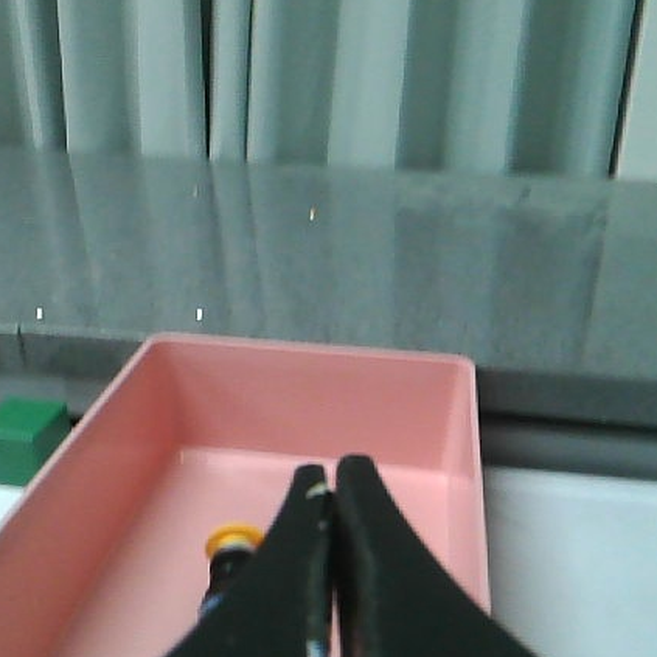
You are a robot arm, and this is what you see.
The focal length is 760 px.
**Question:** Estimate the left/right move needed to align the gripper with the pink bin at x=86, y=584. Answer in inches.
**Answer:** left 5.8

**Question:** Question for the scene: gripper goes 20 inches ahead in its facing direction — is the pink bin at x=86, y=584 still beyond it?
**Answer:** no

